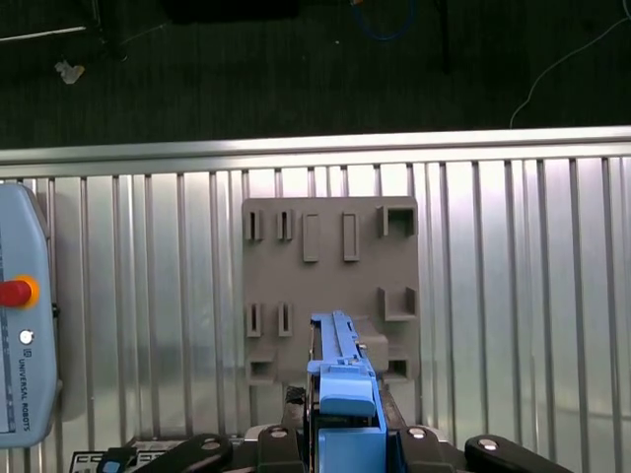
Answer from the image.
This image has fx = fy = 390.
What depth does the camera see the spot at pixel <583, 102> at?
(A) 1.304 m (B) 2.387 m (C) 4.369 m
(A)

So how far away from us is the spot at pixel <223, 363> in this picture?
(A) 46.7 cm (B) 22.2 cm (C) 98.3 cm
(A)

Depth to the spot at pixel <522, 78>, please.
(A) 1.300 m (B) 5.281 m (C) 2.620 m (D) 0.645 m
(A)

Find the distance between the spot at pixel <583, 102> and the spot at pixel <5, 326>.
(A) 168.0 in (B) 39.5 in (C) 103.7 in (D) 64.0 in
(D)

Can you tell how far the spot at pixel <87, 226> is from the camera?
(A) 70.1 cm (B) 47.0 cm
(B)

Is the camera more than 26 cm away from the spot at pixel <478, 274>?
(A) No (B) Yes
(B)

